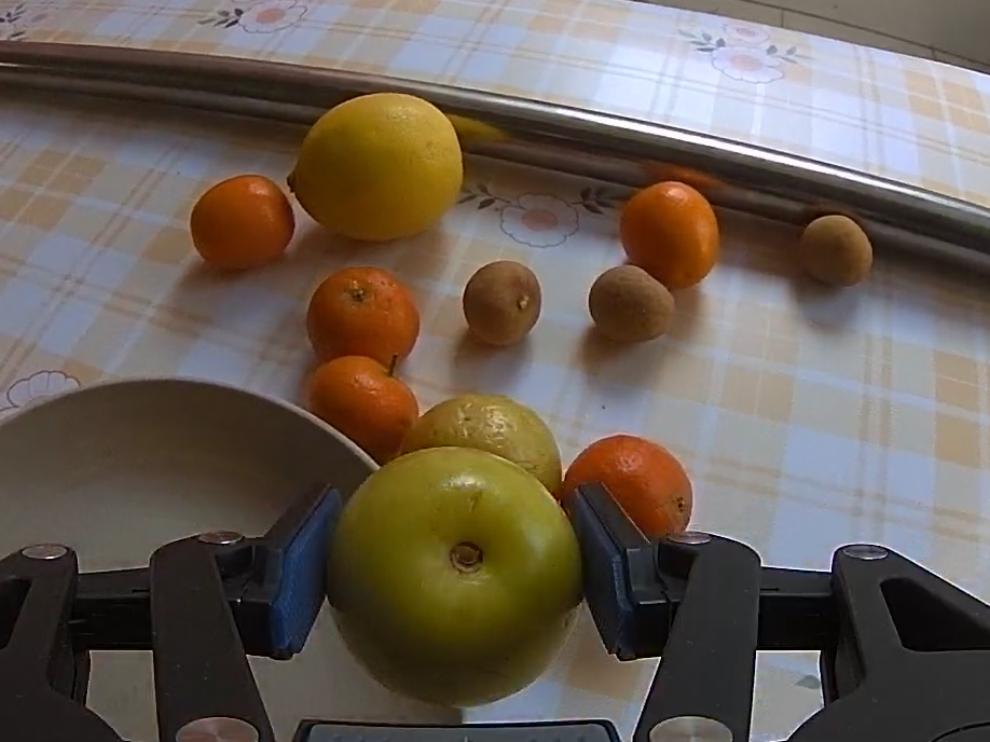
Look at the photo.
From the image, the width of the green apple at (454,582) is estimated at 3.6 cm.
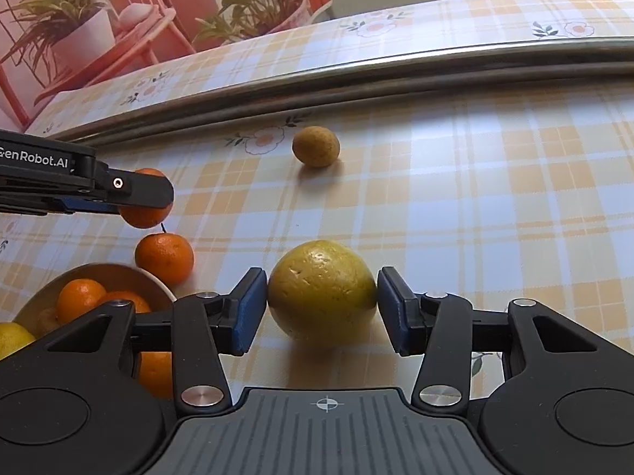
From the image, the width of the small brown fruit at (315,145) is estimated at 3.1 cm.
